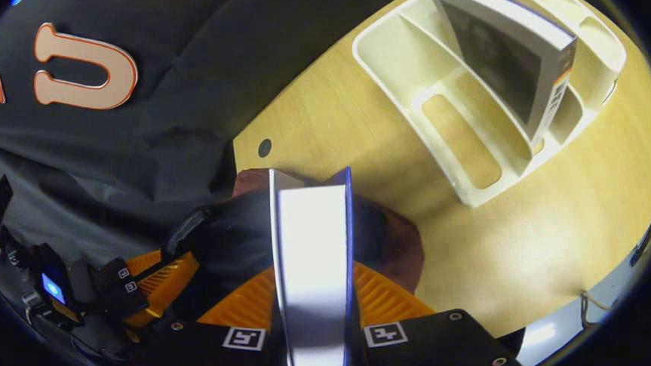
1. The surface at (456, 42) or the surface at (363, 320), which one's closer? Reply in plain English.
The closer one is the surface at (363, 320).
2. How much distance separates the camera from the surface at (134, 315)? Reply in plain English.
0.128 m, roughly.
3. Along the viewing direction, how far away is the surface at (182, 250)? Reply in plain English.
Its depth is about 0.206 m.
